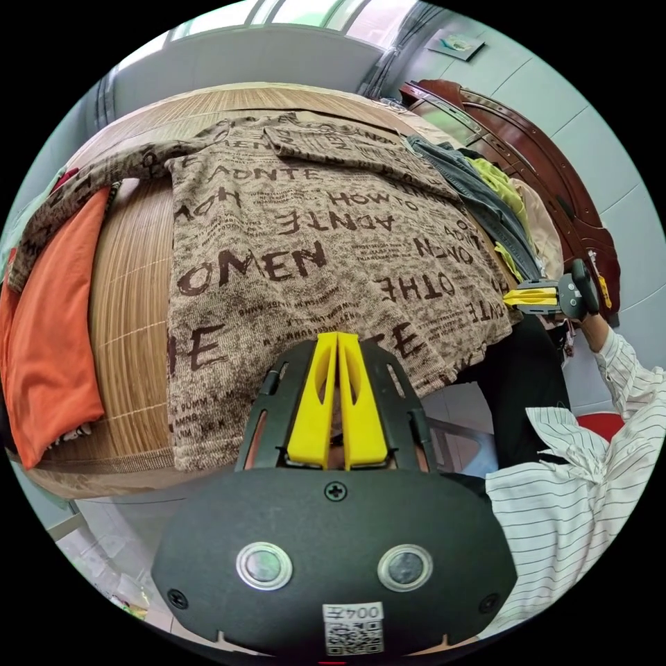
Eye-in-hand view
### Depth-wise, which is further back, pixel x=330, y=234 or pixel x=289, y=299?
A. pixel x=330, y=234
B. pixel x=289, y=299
A.

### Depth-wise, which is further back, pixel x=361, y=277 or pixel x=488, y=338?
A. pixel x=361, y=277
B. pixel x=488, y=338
B.

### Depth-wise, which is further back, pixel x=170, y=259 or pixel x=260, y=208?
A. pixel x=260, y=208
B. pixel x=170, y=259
A.

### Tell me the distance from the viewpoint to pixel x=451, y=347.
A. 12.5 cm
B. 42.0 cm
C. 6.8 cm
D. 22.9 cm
D.

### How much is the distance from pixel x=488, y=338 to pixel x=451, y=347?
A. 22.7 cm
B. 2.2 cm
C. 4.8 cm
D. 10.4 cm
D.

